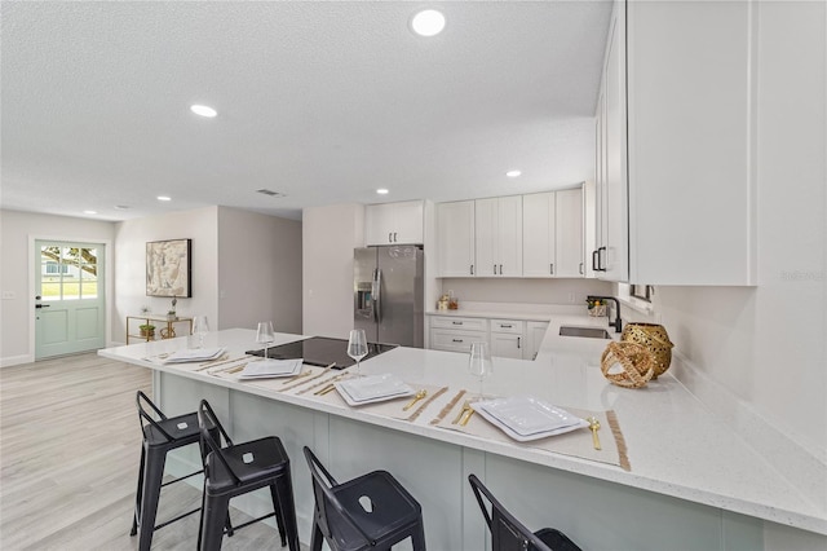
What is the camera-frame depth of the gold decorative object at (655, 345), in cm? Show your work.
Opposite edges: (628, 322), (667, 370)
Actual span across the view ~ 26.6 cm
Span in the image = sqrt((667 - 628)**2 + (370 - 322)**2) = 62 px
Focal length ~ 340 px
Depth = focal length * actual span / span in the image = 340 * 26.6 / 62 = 145.9 cm
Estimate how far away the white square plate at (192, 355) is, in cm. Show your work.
Opposite edges: (167, 357), (224, 353)
Actual span across the view ~ 32.0 cm
Span in the image = sqrt((224 - 167)**2 + (357 - 353)**2) = 57 px
Depth = focal length * actual span / span in the image = 340 * 32.0 / 57 = 190.9 cm
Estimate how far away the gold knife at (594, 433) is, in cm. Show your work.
Opposite edges: (592, 417), (598, 450)
Actual span across the view ~ 10.6 cm
Span in the image = sqrt((598 - 592)**2 + (450 - 417)**2) = 34 px
Depth = focal length * actual span / span in the image = 340 * 10.6 / 34 = 106.0 cm
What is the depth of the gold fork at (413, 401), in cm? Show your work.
Opposite edges: (402, 409), (426, 390)
Actual span across the view ~ 12.0 cm
Span in the image = sqrt((426 - 402)**2 + (409 - 390)**2) = 31 px
Depth = focal length * actual span / span in the image = 340 * 12.0 / 31 = 131.6 cm
